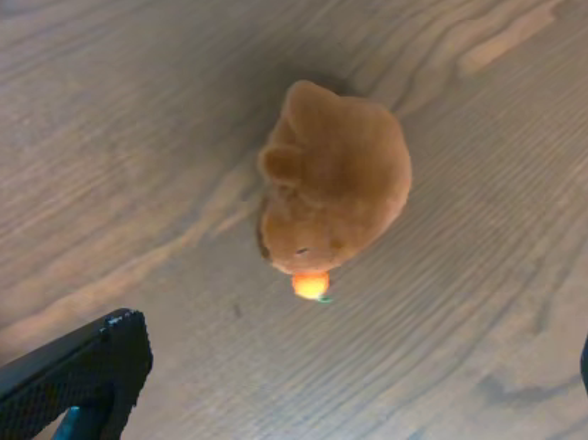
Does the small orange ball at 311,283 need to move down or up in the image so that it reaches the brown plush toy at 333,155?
Up

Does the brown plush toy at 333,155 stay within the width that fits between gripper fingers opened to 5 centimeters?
No

